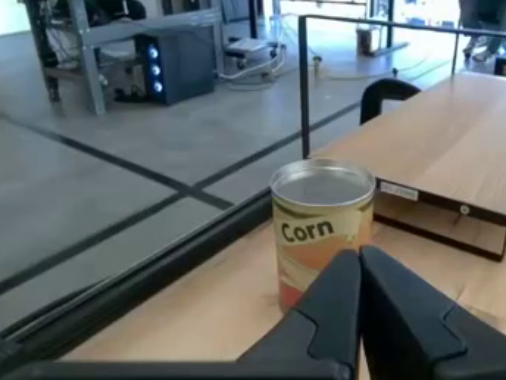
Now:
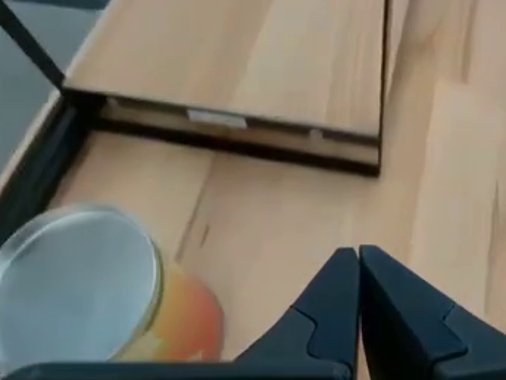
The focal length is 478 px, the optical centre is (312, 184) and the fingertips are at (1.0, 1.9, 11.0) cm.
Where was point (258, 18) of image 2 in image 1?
[437, 154]
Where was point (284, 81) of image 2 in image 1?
[449, 181]
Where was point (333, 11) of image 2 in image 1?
[488, 160]
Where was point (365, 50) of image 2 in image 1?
out of view
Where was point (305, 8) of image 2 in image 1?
[469, 156]
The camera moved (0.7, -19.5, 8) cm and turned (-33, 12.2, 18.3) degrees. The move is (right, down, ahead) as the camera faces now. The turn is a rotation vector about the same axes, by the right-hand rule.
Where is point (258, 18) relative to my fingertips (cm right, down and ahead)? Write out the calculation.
Match in image 1: (437, 154)
Lens distortion: small
Without the rotation = (437, 154) rotated by (33, -12.2, -18.3) degrees = (279, -193)
Parallax in y = -193 - 18 = -211 px
Pixels from centre = -193 - 184 = -377 px
Depth = (focal length · move down - pixels from centre · move ahead) / parallax = (478 · (-19.5) - (-377) · 8) / (-211) = (-9321 - (-3016)) / (-211) = -6305 / (-211) = 29.9 cm
Right of the camera = (x - centre x) · depth / focal length = (258 - 312) · 29.9 / 478 = -3.4 cm
Down from the camera = (y - centre y) · depth / focal length = (18 - 184) · 29.9 / 478 = -10.4 cm
Offset = (right, down, depth) - fingertips = (-3.4, -10.4, 29.9) - (1.0, 1.9, 11.0) = (-4.4, -12.3, 18.9) cm
Is that point where the fingertips would close? no
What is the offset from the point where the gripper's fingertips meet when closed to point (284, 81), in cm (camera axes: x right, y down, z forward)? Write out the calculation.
Match in image 1: (449, 181)
Lens distortion: small
Without the rotation = (449, 181) rotated by (33, -12.2, -18.3) degrees = (301, -158)
Parallax in y = -158 - 81 = -239 px
Pixels from centre = -158 - 184 = -342 px
Depth = (focal length · move down - pixels from centre · move ahead) / parallax = (478 · (-19.5) - (-342) · 8) / (-239) = (-9321 - (-2736)) / (-239) = -6585 / (-239) = 27.6 cm
Right of the camera = (x - centre x) · depth / focal length = (284 - 312) · 27.6 / 478 = -1.6 cm
Down from the camera = (y - centre y) · depth / focal length = (81 - 184) · 27.6 / 478 = -5.9 cm
Offset = (right, down, depth) - fingertips = (-1.6, -5.9, 27.6) - (1.0, 1.9, 11.0) = (-2.6, -7.8, 16.6) cm
Is that point where the fingertips would close? no
